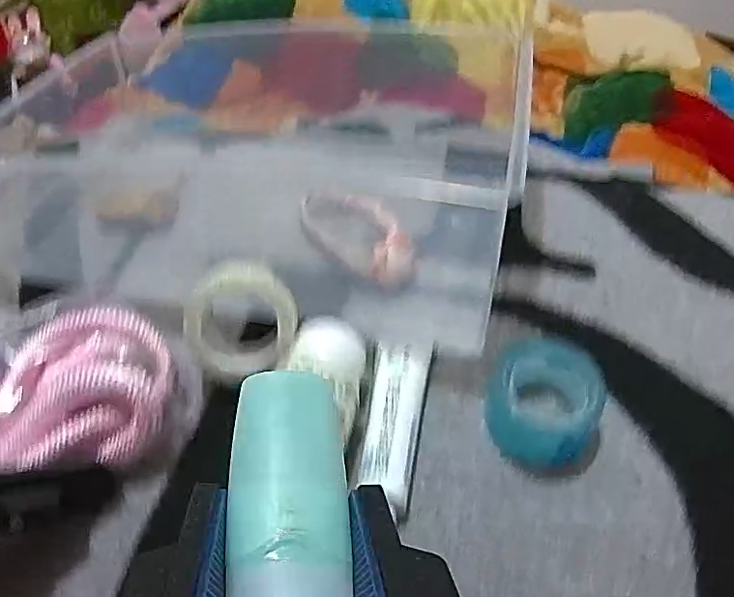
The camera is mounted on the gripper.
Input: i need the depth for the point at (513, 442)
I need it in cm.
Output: 18.0 cm.
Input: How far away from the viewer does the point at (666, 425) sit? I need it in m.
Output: It's 0.184 m away.
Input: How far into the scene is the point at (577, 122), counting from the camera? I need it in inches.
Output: 27.2 in, roughly.
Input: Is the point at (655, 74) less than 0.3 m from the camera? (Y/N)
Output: N.
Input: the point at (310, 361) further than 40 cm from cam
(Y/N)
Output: N.
